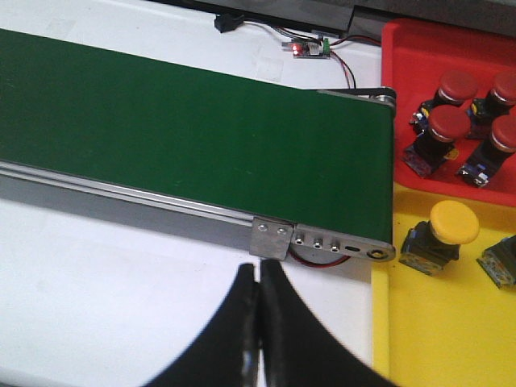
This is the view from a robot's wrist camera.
The TCP must translate sideways to align with the yellow button at column 454, row 222, by 150mm right.
The distance separating the yellow tray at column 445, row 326 from the fingertips is 291mm.
The red button at column 459, row 85 lies to the gripper's right.
In the gripper's forward direction, the gap from the tips to the red button at column 459, row 85 measures 307mm.
In image space, the end effector points at the red button at column 459, row 85 after moving up.
